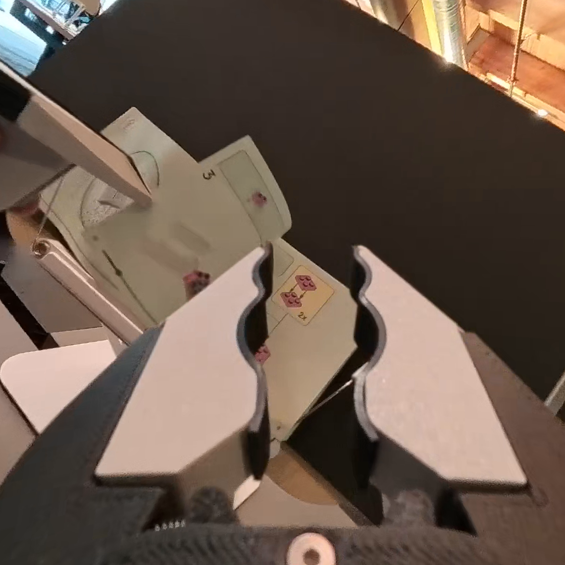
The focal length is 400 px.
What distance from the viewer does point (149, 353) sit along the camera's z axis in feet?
0.292

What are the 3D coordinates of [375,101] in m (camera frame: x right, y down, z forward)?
(0.070, -0.135, 0.293)

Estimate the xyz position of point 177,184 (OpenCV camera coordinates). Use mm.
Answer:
(-55, -52, 216)

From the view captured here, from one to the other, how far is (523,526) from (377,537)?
0.022m

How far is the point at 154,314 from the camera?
9.33 inches

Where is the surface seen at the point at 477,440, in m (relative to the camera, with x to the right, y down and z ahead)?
(0.034, 0.027, 0.066)

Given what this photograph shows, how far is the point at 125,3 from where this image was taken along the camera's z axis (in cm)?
34.7

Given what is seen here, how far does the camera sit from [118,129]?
0.314 meters

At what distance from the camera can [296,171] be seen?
0.289 metres

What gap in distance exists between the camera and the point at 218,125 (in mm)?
306

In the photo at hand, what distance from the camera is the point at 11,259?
491 millimetres

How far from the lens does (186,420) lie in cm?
7.3

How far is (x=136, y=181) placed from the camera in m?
0.206
